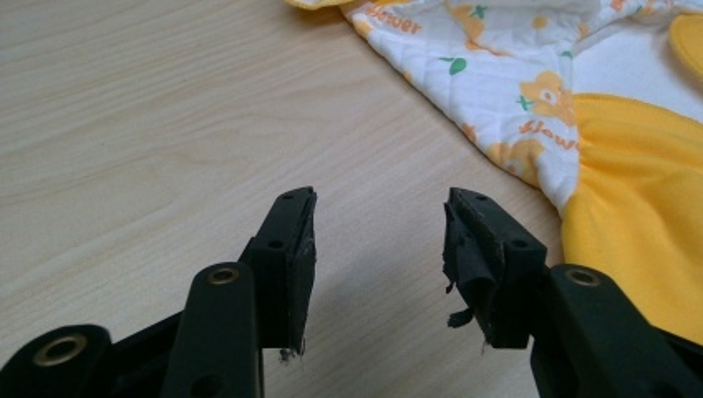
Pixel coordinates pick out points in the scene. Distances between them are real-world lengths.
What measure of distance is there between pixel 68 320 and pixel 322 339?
83 mm

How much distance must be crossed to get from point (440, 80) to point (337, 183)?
0.070 metres

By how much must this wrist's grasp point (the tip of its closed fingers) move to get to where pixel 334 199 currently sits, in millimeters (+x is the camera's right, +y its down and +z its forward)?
(-16, -7, 27)

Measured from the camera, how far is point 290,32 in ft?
0.637

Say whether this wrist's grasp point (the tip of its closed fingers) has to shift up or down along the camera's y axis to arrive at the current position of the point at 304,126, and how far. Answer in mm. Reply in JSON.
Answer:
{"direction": "up", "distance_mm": 40}

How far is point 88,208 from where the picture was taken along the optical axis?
0.452 ft

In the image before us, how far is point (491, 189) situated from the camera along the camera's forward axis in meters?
0.143

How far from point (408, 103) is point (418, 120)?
0.43 inches

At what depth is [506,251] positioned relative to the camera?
0.233 ft

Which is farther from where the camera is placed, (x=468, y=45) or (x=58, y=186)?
(x=468, y=45)

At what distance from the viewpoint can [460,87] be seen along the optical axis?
16.2 centimetres

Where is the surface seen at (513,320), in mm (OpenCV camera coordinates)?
(33, 25, 73)

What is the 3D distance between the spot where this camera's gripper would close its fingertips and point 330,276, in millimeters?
28

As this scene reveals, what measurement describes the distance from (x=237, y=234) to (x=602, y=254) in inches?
5.06

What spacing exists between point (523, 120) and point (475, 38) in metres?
0.055

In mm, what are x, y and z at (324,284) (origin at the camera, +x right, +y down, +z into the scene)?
(-9, 29, 123)

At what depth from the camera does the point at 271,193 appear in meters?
0.142

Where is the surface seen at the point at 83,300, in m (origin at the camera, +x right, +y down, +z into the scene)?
(-0.090, 0.034, 0.120)

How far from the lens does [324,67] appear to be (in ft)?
0.590

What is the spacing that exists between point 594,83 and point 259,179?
0.163m

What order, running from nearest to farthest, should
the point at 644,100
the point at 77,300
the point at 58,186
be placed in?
the point at 77,300
the point at 58,186
the point at 644,100

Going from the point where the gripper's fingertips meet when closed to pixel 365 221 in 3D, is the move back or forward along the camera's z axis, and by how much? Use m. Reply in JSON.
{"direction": "forward", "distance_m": 0.022}

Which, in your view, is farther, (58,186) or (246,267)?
(58,186)

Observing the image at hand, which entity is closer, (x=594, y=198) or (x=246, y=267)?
(x=246, y=267)

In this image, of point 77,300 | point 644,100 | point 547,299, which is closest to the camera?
point 547,299

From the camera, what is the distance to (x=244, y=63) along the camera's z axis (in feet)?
0.593

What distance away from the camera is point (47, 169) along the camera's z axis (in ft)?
0.482
